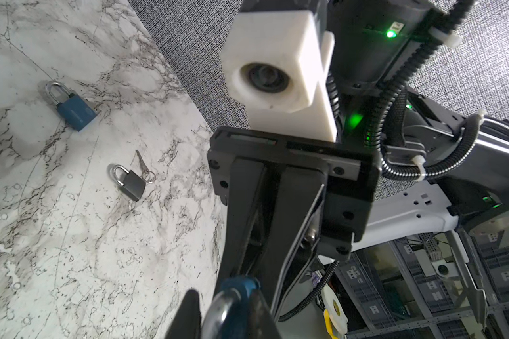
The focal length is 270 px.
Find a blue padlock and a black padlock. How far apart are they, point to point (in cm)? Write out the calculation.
Blue padlock: pixel (73, 109), depth ≈ 32.3 cm
Black padlock: pixel (131, 184), depth ≈ 35.5 cm
Gap across the image ≈ 10.8 cm
Depth gap = 35.5 − 32.3 = 3.2 cm
Distance = √(gap across the image² + depth gap²) = √(10.8² + 3.2²) = 11.3 cm
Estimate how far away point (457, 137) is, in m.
0.26
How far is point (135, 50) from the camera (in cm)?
53.0
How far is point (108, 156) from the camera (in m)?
0.35
